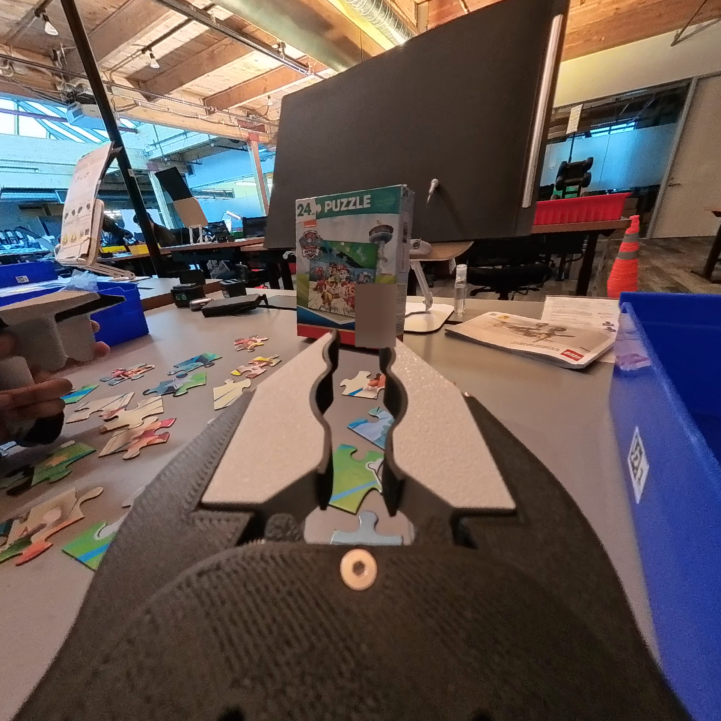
> Checking: how far is pixel 21,425 from my camera right now? Give it in m. Digits only.
0.279
> Checking: how far is pixel 613,463 from my camera right now? Give it in m. Digits only.
0.226
> Checking: how far is pixel 390,125 from my camera right now? Give it in m. Digits only.
0.454
> Checking: how far is pixel 241,32 from my camera right now? Give it in m. Digits only.
3.820
> Checking: how far is pixel 586,49 from my camera right now? Give it in m. Digits only.
4.419
> Checking: how far is pixel 287,292 from my camera right now? Give it in m. Digits only.
0.885
> From where this photo was taken, how far away is pixel 287,382? Give it in m. Digits only.
0.098
